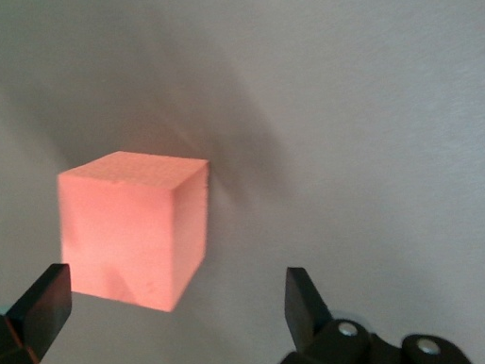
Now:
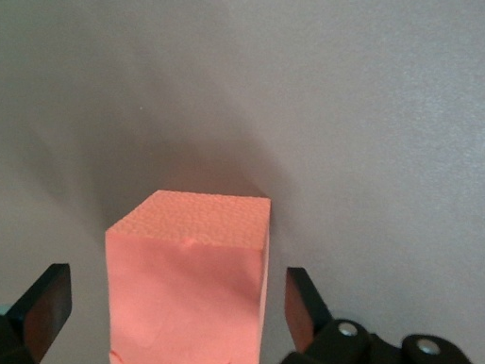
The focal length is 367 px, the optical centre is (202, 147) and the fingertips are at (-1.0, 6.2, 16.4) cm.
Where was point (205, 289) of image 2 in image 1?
[132, 220]
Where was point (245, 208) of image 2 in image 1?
[181, 165]
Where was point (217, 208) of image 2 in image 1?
[157, 164]
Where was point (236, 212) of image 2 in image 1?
[171, 167]
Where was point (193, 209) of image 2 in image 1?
[138, 164]
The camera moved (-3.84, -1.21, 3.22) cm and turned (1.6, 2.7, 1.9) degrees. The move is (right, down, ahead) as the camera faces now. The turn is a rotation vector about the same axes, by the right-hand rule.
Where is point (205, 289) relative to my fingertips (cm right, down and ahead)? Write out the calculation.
Match in image 1: (132, 220)
Lens distortion: small
Without the rotation = (132, 220) rotated by (-1.6, -2.7, -1.9) degrees = (116, 234)
Parallax in x = 116 - 205 = -89 px
Pixels from centre = 116 - 202 = -86 px
Depth = (focal length * move right - pixels from centre * move ahead) / parallax = (367 * (-3.84) - (-86) * 3.22) / (-89) = (-1409.28 - (-276.92)) / (-89) = -1132.36 / (-89) = 12.7 cm
Right of the camera = (x - centre x) * depth / focal length = (205 - 202) * 12.7 / 367 = 0.1 cm
Down from the camera = (y - centre y) * depth / focal length = (289 - 147) * 12.7 / 367 = 4.9 cm
From the fingertips = (right, down, depth) - fingertips = (0.1, 4.9, 12.7) - (-1.0, 6.2, 16.4) = (1.1, -1.3, -3.7) cm
Between the fingers? maybe
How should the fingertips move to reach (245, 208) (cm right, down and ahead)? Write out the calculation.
Match in image 1: (181, 165)
Lens distortion: small
Without the rotation = (181, 165) rotated by (-1.6, -2.7, -1.9) degrees = (164, 176)
Parallax in x = 164 - 245 = -81 px
Pixels from centre = 164 - 202 = -38 px
Depth = (focal length * move right - pixels from centre * move ahead) / parallax = (367 * (-3.84) - (-38) * 3.22) / (-81) = (-1409.28 - (-122.36)) / (-81) = -1286.92 / (-81) = 15.9 cm
Right of the camera = (x - centre x) * depth / focal length = (245 - 202) * 15.9 / 367 = 1.9 cm
Down from the camera = (y - centre y) * depth / focal length = (208 - 147) * 15.9 / 367 = 2.6 cm
From the fingertips = (right, down, depth) - fingertips = (1.9, 2.6, 15.9) - (-1.0, 6.2, 16.4) = (2.9, -3.6, -0.5) cm
Between the fingers? no
